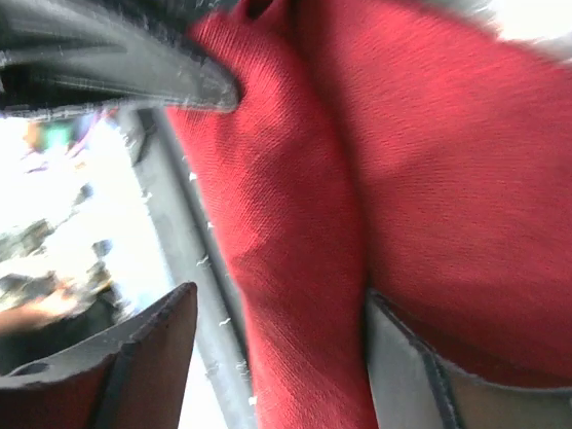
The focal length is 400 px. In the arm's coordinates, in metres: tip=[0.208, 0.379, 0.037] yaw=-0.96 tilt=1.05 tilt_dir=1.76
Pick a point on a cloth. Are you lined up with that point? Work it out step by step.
Cloth: at (408, 154)
Going straight down, the gripper lands at: (273, 294)
Offset right in the image ~ 0.027 m
Offset up in the image ~ 0.054 m
Image right, in the arm's axes = (cos(yaw), sin(yaw)) = (cos(-0.96), sin(-0.96)) = (0.574, -0.819)
Image up, in the arm's axes = (-sin(yaw), cos(yaw)) = (0.819, 0.574)
Move = offset right * image right + offset up * image up = 0.027 * (0.574, -0.819) + 0.054 * (0.819, 0.574) = (0.060, 0.009) m
New position = tip + move = (0.208, 0.379) + (0.060, 0.009) = (0.268, 0.388) m
Distance to move = sqrt(0.060**2 + 0.009**2) = 0.061 m
Lined up (within 0.02 m)? 0.061 >= 0.02, so no
